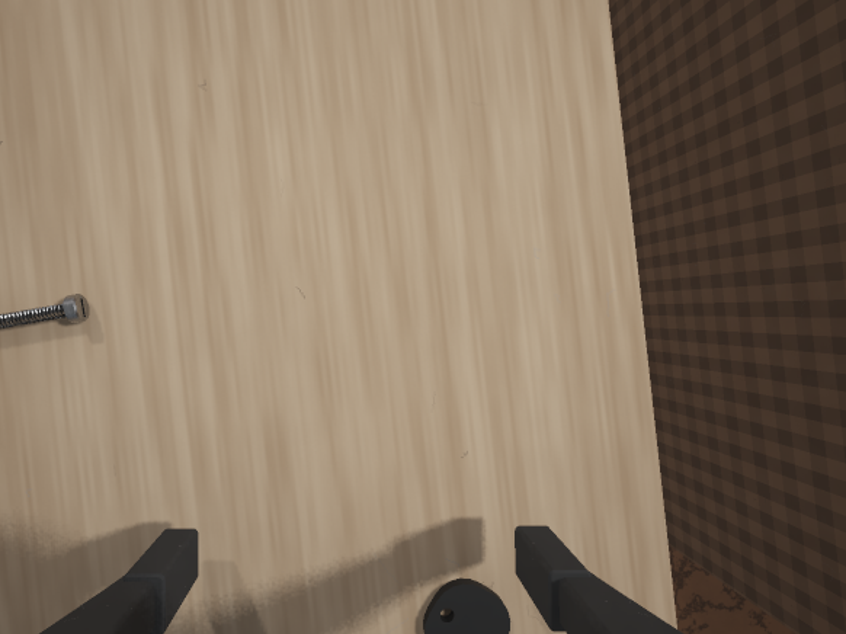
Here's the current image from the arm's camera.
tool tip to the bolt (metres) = 0.107
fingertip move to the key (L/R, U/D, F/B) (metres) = 0.035 to the right, then 0.028 down, then 0.012 forward
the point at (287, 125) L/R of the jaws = left
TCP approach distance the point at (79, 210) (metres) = 0.010
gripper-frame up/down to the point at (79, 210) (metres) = 0.089 up
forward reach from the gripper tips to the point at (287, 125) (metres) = 0.012
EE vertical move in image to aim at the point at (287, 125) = up
